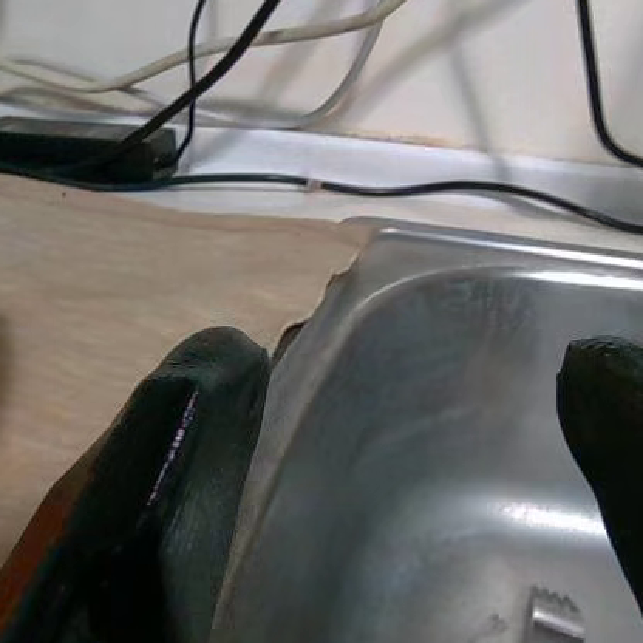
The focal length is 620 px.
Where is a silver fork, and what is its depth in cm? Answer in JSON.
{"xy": [555, 625], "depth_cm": 34.3}
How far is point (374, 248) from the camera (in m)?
0.34
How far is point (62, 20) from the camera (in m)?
0.45
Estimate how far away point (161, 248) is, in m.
0.32
